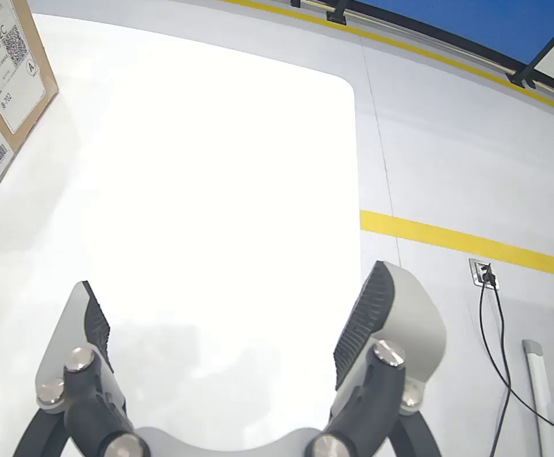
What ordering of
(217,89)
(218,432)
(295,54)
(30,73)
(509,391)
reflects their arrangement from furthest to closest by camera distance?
(295,54) → (509,391) → (217,89) → (30,73) → (218,432)

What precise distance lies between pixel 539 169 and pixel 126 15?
2.445 metres

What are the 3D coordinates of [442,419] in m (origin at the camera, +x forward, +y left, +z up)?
(0.815, -0.490, -0.564)

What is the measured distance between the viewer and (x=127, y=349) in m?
0.190

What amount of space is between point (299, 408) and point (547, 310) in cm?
139.4

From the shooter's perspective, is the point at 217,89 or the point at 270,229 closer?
the point at 270,229

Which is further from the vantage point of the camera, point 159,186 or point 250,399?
point 159,186

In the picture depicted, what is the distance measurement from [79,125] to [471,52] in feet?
8.830

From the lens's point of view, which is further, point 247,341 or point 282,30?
point 282,30

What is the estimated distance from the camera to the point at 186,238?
24.8 centimetres

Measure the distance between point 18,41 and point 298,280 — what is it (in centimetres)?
34.6

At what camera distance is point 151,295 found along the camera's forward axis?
0.215m

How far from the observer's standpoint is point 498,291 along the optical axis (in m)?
1.104

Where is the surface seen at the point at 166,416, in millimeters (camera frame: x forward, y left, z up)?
(177, 77, -133)

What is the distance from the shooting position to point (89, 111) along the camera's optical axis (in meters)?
0.298

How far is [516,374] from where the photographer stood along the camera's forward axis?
94.1 cm

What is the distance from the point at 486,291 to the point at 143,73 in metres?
1.285

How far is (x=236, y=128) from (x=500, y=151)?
1.808 metres

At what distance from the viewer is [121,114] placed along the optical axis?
30.5 centimetres

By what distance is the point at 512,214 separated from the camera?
137.2 centimetres

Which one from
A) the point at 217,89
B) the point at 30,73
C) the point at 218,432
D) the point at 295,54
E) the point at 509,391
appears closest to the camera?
the point at 218,432

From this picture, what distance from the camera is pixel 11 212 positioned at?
21.8 centimetres

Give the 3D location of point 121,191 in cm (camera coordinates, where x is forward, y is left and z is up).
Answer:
(25.7, 15.0, 3.4)
